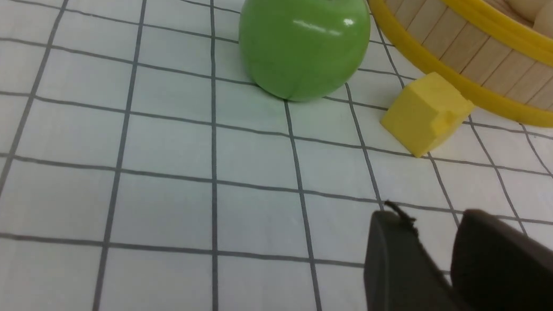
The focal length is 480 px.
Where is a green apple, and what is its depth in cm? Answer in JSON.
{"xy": [304, 15], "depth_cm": 26.2}
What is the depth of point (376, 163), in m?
0.290
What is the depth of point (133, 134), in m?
0.251
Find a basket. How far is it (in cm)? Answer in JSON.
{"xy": [457, 32], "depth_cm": 34.4}
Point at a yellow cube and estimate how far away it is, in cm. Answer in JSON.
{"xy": [429, 110], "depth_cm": 28.7}
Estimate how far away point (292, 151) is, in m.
0.276
